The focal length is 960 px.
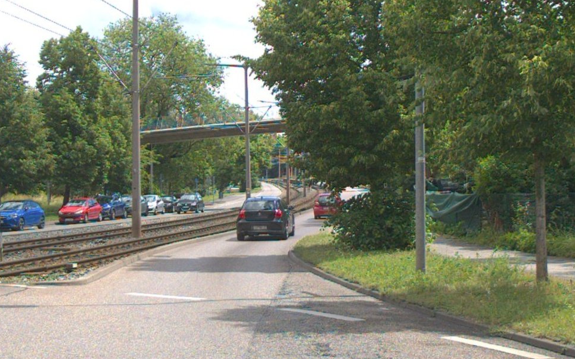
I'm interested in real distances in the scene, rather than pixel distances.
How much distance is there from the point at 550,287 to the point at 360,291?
12.6 ft

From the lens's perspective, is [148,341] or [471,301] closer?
[148,341]

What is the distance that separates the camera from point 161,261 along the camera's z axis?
22.9m

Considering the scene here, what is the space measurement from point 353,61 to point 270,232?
816 centimetres

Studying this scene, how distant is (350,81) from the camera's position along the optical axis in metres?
21.2

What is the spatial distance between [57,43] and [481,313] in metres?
57.0

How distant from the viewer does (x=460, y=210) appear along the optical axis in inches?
1126

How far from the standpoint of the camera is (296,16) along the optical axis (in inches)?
898

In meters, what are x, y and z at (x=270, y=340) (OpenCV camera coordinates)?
(-0.18, 1.63, 10.22)

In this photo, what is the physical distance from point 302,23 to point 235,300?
31.7 feet

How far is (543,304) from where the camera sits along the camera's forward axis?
11708mm

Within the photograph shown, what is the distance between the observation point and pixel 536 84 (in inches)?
495

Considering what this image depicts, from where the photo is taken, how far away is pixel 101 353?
9.26 meters

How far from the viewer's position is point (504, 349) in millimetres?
9810

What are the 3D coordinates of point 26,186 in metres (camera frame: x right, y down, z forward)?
(-15.25, 0.39, 55.67)

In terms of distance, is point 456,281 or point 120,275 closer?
point 456,281

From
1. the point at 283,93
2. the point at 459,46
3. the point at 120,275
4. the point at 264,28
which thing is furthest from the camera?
the point at 283,93

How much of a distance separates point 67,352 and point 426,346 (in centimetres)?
361

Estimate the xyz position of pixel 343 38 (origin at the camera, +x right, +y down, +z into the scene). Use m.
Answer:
(1.21, -2.92, 21.09)

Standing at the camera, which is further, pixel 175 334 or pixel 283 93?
pixel 283 93

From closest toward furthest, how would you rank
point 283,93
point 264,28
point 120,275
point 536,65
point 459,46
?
1. point 536,65
2. point 459,46
3. point 120,275
4. point 264,28
5. point 283,93

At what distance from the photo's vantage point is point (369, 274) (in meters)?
16.4

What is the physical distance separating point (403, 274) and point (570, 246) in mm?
6154
